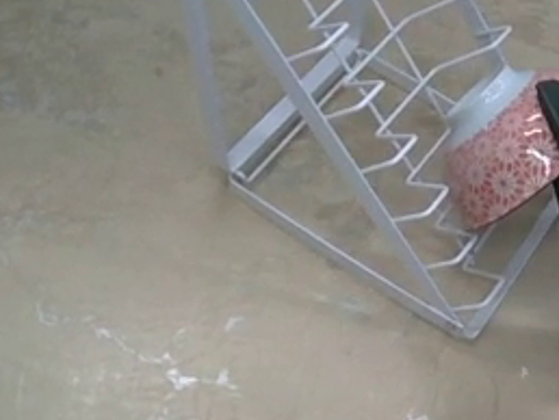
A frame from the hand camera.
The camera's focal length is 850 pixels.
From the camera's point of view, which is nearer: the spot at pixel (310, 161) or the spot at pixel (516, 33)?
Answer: Closer: the spot at pixel (310, 161)
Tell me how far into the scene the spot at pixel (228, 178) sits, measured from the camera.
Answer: I'd estimate 596 millimetres.
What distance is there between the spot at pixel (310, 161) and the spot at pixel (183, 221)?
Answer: Around 101 millimetres.
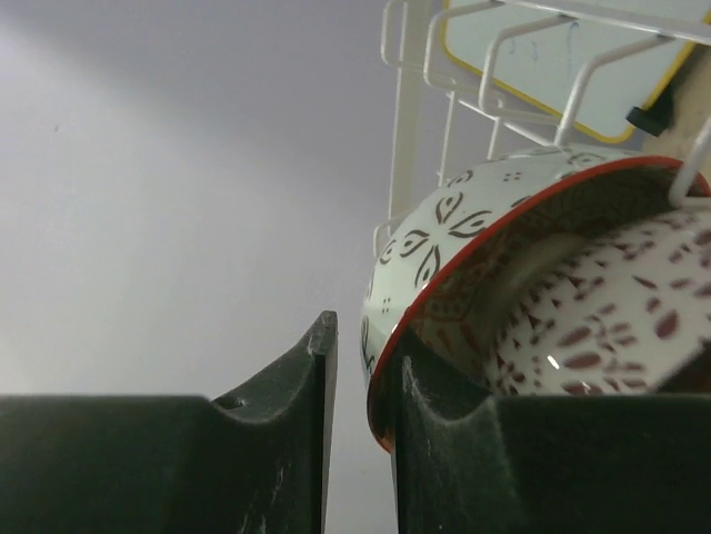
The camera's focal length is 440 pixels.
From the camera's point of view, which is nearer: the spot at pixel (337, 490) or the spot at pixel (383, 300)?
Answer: Closer: the spot at pixel (383, 300)
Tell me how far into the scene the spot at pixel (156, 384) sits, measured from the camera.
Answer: I'd estimate 605 millimetres.
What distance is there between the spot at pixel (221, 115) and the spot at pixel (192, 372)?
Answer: Around 338 millimetres.
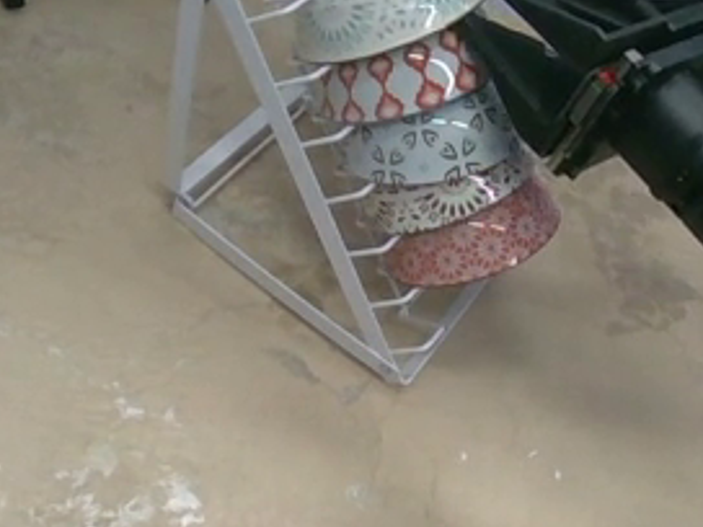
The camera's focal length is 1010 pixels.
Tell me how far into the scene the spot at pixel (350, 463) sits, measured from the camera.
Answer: I'd estimate 619 millimetres.
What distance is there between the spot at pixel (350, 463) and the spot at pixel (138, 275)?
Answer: Around 179 millimetres.
